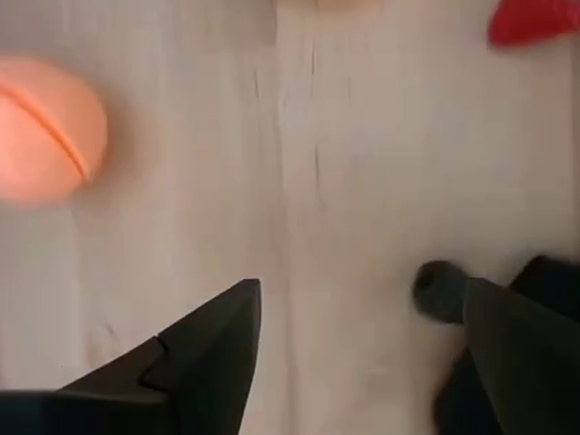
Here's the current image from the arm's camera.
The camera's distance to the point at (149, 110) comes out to 19.2 cm.
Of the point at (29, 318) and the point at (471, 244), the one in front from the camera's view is the point at (471, 244).
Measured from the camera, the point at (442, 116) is 17.1 cm away.
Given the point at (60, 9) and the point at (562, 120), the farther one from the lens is the point at (60, 9).
